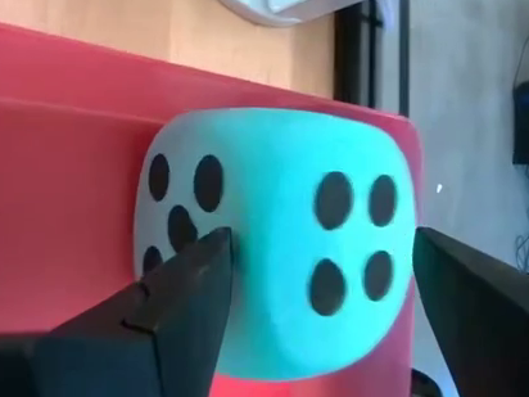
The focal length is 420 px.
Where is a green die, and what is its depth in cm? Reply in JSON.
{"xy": [292, 255], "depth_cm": 11.2}
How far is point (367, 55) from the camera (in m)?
0.234
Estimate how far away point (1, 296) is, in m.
0.140
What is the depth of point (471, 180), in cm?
195.6
